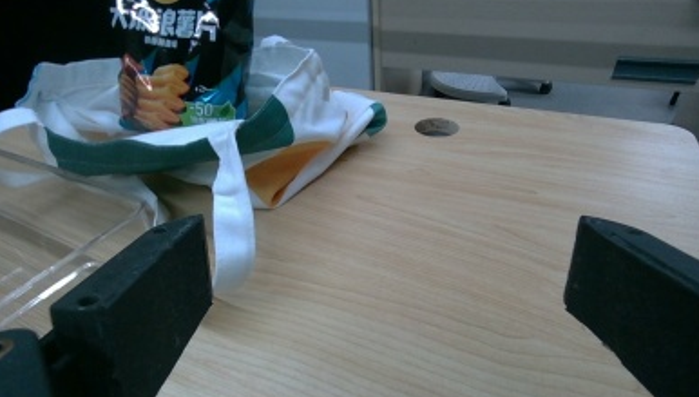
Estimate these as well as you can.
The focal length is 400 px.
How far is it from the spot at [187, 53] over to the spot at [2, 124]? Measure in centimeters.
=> roughly 14.7 cm
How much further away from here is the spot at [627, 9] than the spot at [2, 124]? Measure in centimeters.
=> It's 80.1 cm farther away.
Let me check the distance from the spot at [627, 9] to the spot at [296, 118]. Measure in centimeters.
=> Around 123.0 cm, point to point.
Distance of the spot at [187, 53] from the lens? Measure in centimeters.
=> It's 34.7 cm away.
